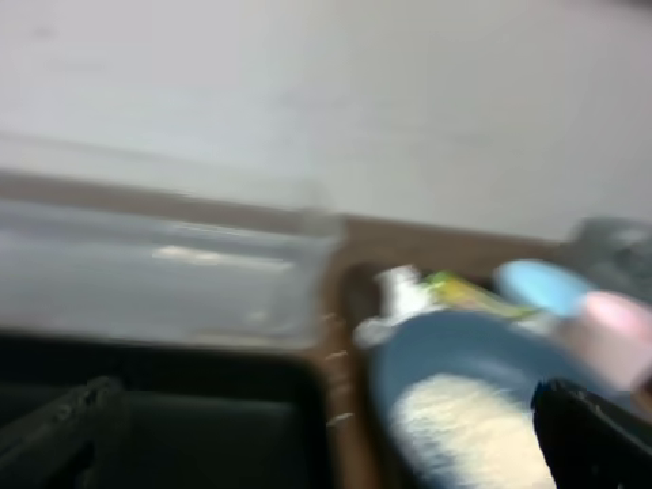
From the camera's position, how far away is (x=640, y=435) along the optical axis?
0.068 meters

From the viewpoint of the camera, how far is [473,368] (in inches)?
15.23

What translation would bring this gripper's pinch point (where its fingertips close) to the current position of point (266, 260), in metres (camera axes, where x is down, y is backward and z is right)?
(-0.022, -0.249, -0.045)

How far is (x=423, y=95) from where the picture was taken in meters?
0.600

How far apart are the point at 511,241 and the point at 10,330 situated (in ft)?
2.196

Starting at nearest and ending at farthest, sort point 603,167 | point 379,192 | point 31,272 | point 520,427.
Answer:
point 520,427 → point 31,272 → point 379,192 → point 603,167

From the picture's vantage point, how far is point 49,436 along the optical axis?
73mm

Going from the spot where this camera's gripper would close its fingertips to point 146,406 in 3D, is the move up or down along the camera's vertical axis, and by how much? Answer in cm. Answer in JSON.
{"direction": "down", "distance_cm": 7.4}

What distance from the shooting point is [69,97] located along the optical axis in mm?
527

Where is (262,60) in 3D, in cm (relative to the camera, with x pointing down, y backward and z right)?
(-22.8, -54.5, -7.8)

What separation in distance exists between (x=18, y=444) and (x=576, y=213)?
82.6 centimetres

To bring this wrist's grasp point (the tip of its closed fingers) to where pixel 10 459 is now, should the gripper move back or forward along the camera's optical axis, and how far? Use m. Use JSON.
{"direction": "back", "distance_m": 0.030}

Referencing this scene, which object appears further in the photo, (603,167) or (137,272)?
(603,167)

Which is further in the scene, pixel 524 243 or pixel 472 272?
pixel 524 243

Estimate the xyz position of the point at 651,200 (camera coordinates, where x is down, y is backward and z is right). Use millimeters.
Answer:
(-77, -753, 564)

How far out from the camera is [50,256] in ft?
1.305

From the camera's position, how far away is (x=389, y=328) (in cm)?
40.3

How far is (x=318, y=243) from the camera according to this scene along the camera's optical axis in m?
0.331

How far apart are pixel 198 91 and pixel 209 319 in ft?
1.030

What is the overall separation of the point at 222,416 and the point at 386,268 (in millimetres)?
287

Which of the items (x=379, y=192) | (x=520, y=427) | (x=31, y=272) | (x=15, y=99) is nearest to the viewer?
(x=520, y=427)

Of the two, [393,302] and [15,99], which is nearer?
[393,302]

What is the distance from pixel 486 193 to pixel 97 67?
56.7 centimetres

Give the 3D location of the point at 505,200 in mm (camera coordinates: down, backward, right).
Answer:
(-71, -704, 289)

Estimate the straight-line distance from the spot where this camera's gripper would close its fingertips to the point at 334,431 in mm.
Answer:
182

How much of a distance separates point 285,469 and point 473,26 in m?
0.559

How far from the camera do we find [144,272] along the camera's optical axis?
16.11 inches
